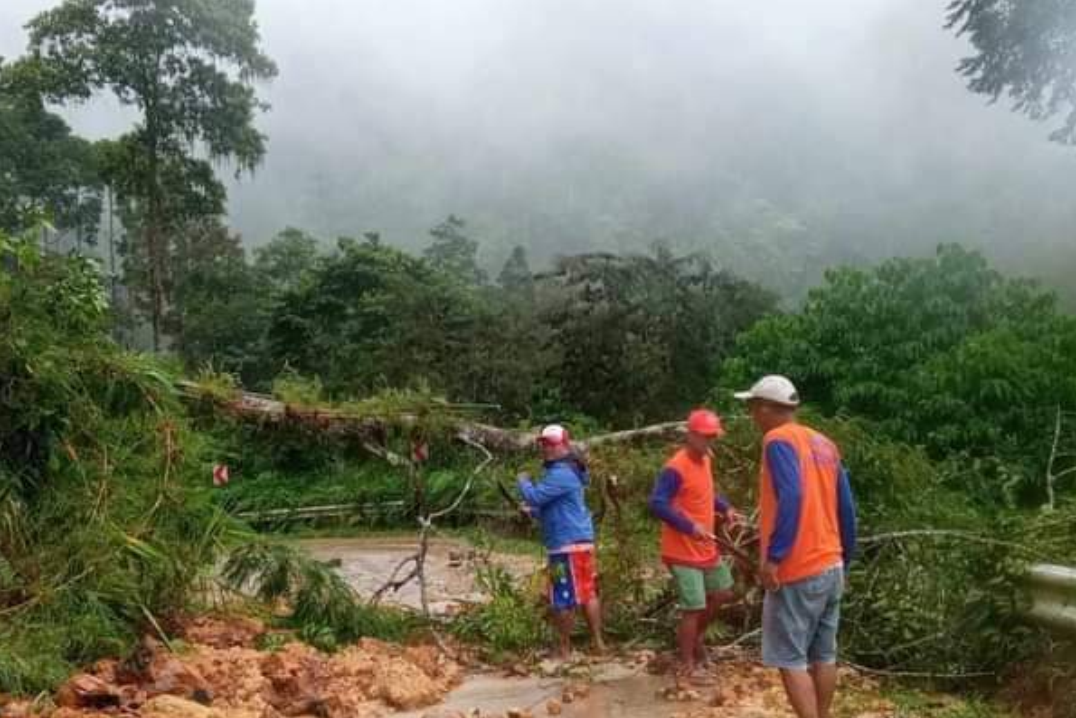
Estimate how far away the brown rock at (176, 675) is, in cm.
633.2
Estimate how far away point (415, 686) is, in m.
6.781
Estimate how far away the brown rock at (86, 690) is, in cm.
604.3
